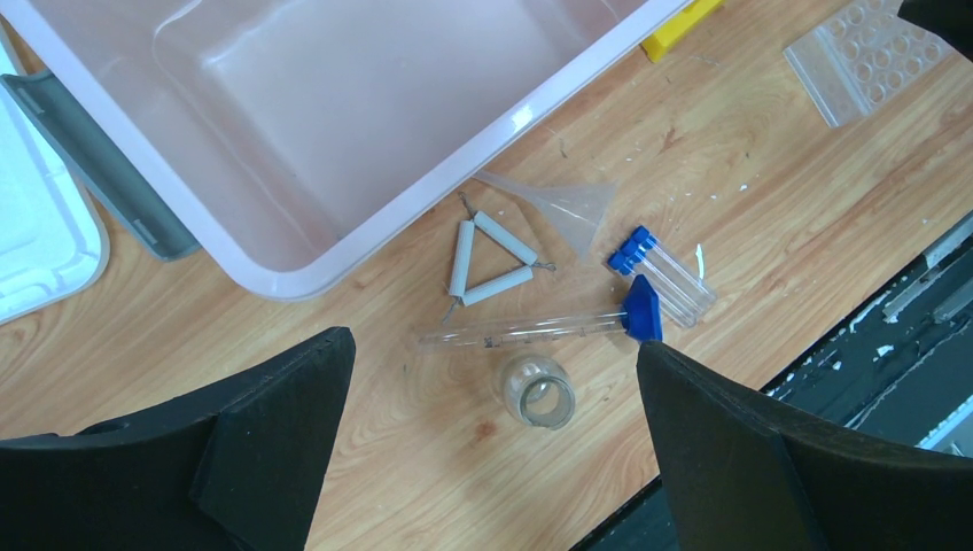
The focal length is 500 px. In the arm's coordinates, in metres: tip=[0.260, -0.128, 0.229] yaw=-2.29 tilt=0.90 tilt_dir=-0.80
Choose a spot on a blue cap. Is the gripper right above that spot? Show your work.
Blue cap: at (643, 315)
Where the gripper would land: (466, 313)
Error right in the image ~ 0.118 m
Error up in the image ~ 0.001 m
Image right, in the arm's axes = (cos(yaw), sin(yaw)) = (cos(-2.29), sin(-2.29)) = (-0.659, -0.752)
Image up, in the arm's axes = (-sin(yaw), cos(yaw)) = (0.752, -0.659)
Move = error right * image right + error up * image up = 0.118 * (-0.659, -0.752) + 0.001 * (0.752, -0.659) = (-0.077, -0.089) m
Target = tip + move = (0.260, -0.128) + (-0.077, -0.089) = (0.183, -0.217) m
Distance to move = sqrt((-0.077)**2 + (-0.089)**2) = 0.118 m
Lined up (within 0.02 m)? 0.118 >= 0.02, so no
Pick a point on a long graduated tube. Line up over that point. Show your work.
Long graduated tube: at (505, 333)
Where the gripper would land: (466, 313)
Error right in the image ~ 0.029 m
Error up in the image ~ -0.015 m
Image right, in the arm's axes = (cos(yaw), sin(yaw)) = (cos(-2.29), sin(-2.29)) = (-0.659, -0.752)
Image up, in the arm's axes = (-sin(yaw), cos(yaw)) = (0.752, -0.659)
Move = error right * image right + error up * image up = 0.029 * (-0.659, -0.752) + (-0.015) * (0.752, -0.659) = (-0.030, -0.012) m
Target = tip + move = (0.260, -0.128) + (-0.030, -0.012) = (0.230, -0.140) m
Distance to move = sqrt((-0.030)**2 + (-0.012)**2) = 0.032 m
Lined up before moving (within 0.02 m)? 0.032 >= 0.02, so no
